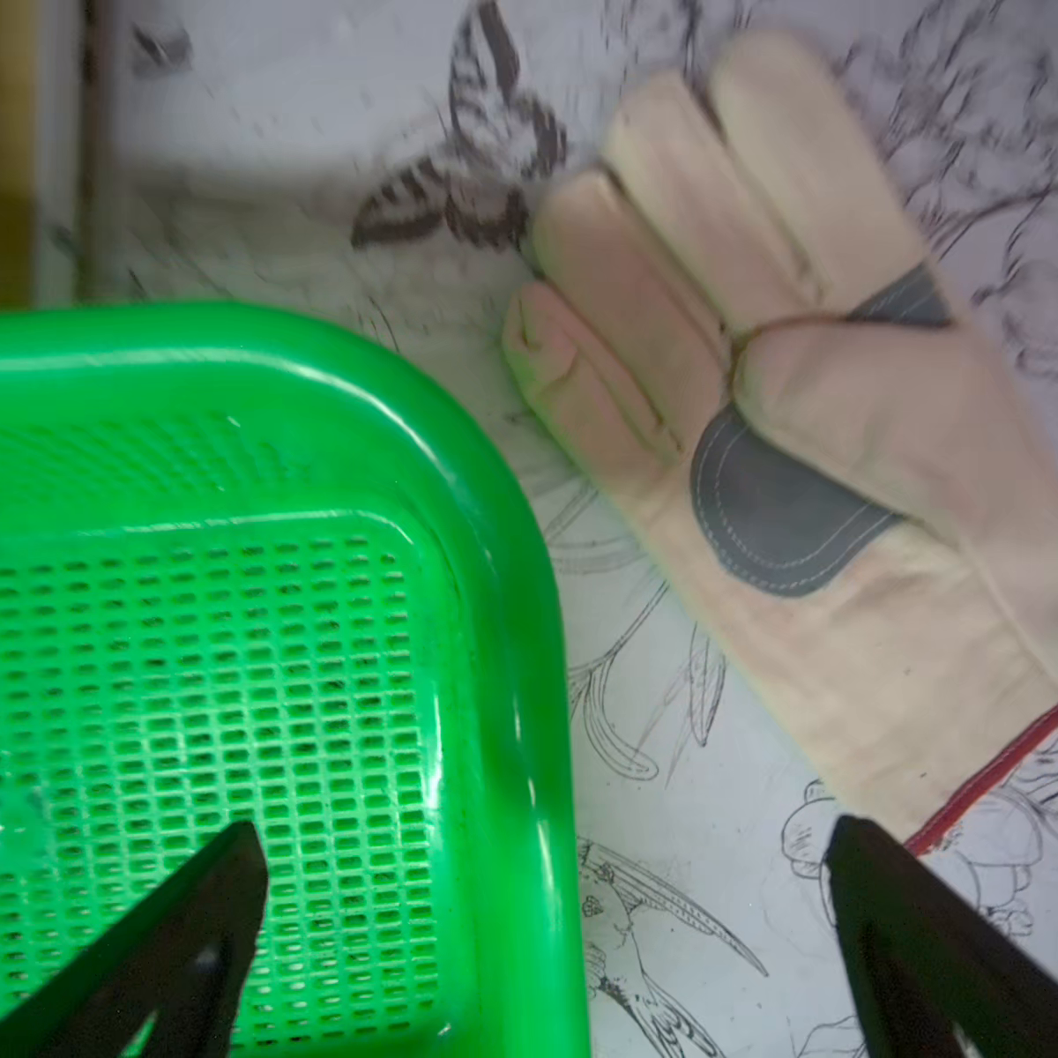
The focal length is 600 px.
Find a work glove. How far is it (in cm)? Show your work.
Location: (816, 441)
Endpoints: (610, 125), (1002, 772)
Apparent span = sqrt((1002 - 610)^2 + (772 - 125)^2) = 756 px
Real span ≈ 24.2 cm
Distance = focal length * real span / apparent span = 600 * 24.2 / 756 = 19.2 cm
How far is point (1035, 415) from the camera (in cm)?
21.9
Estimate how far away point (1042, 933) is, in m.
0.230
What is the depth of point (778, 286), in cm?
19.8
